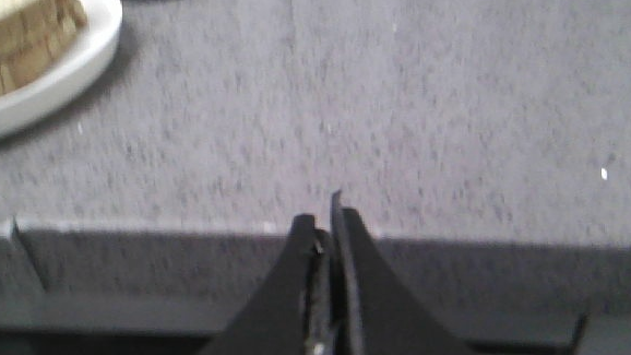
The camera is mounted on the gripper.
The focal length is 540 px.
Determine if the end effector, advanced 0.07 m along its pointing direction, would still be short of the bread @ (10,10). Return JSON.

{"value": true}

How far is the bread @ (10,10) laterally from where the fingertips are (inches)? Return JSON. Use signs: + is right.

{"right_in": -6}

